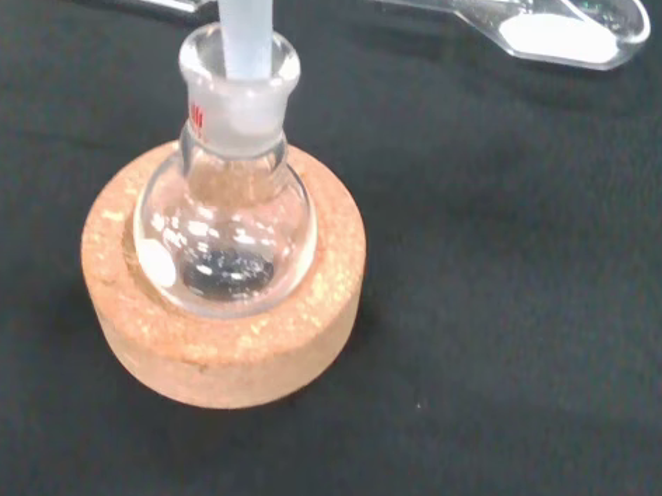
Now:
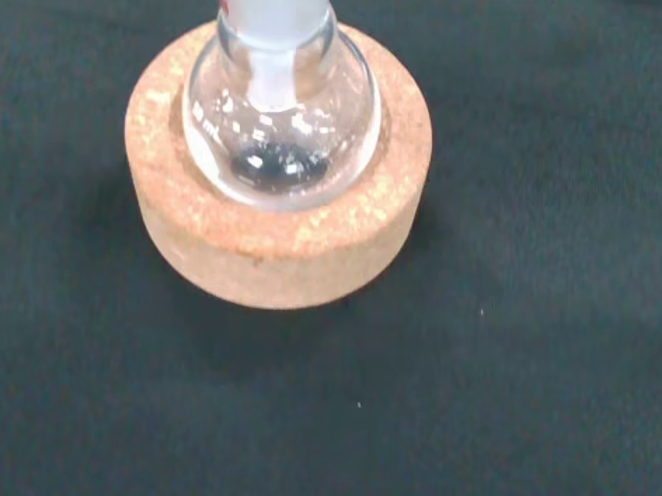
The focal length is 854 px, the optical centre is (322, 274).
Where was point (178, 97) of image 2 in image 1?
[131, 215]
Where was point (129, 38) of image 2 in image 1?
[92, 154]
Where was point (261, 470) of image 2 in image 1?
out of view
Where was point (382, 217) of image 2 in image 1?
[318, 324]
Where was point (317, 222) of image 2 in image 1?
[258, 330]
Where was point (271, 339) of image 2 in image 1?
[220, 438]
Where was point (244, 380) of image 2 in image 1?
[195, 478]
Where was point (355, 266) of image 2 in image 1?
[296, 368]
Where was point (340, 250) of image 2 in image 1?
[279, 355]
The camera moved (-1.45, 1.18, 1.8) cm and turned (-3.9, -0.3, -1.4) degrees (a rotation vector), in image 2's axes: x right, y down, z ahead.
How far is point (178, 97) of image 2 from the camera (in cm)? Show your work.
Same point in image 1: (131, 215)
Lens distortion: small
Without the rotation = (131, 215) rotated by (3.9, 0.3, 1.4) degrees = (137, 152)
Parallax in y = 152 - 97 = 55 px
Pixels from centre = 152 - 274 = -122 px
Depth = (focal length × move down - pixels from centre × move ahead) / parallax = (854 × 1.18 - (-122) × 1.8) / 55 = (1007.72 - (-219.6)) / 55 = 1227.32 / 55 = 22.3 cm
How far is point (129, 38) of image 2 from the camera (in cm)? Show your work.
Same point in image 1: (92, 154)
Lens distortion: small
Without the rotation = (92, 154) rotated by (3.9, 0.3, 1.4) degrees = (98, 89)
Parallax in y = 89 - 38 = 51 px
Pixels from centre = 89 - 274 = -185 px
Depth = (focal length × move down - pixels from centre × move ahead) / parallax = (854 × 1.18 - (-185) × 1.8) / 51 = (1007.72 - (-333)) / 51 = 1340.72 / 51 = 26.3 cm
